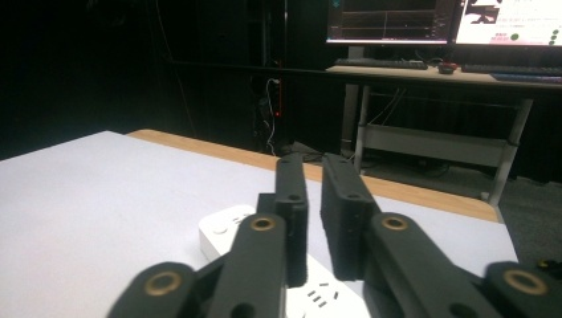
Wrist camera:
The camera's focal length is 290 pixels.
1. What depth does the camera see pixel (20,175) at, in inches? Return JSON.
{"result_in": 19.0}
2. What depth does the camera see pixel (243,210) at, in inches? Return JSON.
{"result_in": 13.4}
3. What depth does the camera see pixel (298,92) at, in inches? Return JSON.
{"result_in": 91.0}
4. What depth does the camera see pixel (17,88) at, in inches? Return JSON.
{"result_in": 39.3}
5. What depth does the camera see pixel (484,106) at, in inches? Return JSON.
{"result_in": 68.7}
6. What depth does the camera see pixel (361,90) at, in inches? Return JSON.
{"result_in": 79.9}
